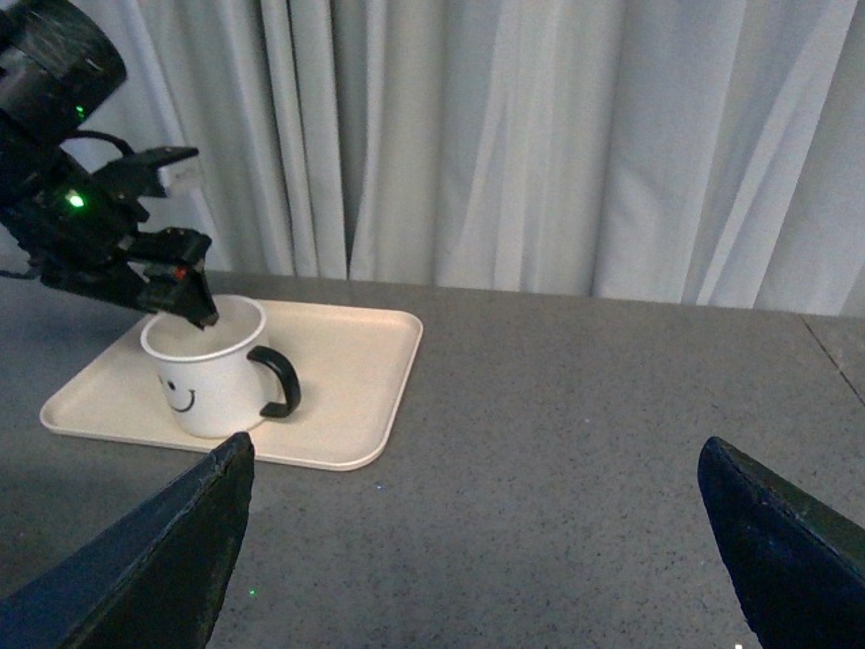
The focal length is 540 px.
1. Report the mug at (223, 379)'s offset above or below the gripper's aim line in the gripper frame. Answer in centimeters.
16.6 centimeters down
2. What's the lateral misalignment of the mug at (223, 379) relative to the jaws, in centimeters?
16.8 centimeters left
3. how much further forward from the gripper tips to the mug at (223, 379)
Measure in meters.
0.258 meters
